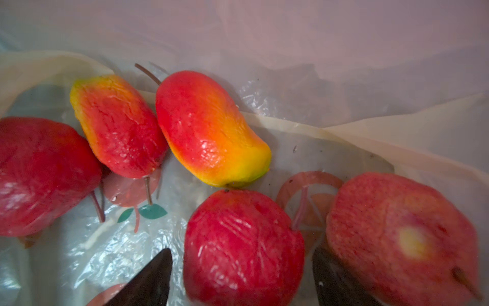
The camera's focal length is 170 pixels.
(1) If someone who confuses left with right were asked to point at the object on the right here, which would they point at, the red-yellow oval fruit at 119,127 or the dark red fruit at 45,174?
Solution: The dark red fruit.
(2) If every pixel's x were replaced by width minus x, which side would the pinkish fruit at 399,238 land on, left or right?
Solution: Left.
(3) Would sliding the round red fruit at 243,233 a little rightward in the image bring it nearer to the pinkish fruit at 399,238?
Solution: Yes.
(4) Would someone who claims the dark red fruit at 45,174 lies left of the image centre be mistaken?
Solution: No.
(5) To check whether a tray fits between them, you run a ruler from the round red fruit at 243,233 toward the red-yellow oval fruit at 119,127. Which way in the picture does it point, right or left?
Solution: Left.
